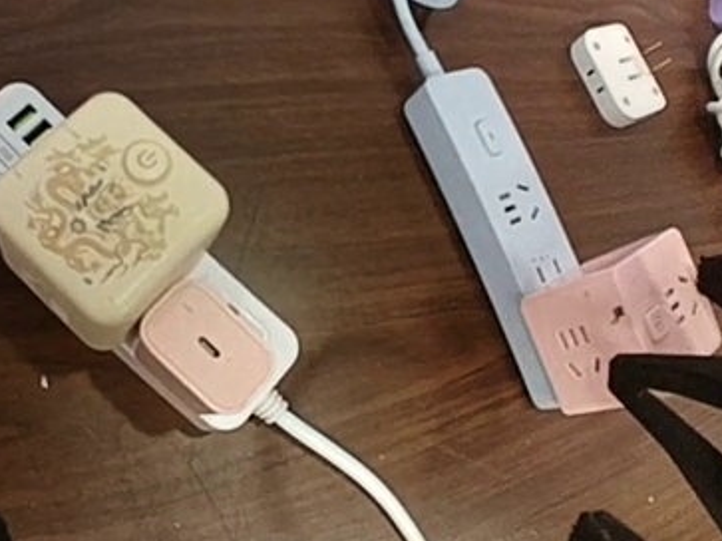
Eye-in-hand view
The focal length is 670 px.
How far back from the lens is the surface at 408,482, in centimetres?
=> 29.4 centimetres
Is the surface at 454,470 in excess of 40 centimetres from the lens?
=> no
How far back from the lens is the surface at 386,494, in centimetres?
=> 28.2 centimetres
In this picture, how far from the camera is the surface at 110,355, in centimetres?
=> 25.5 centimetres
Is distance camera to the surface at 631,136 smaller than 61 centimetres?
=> yes
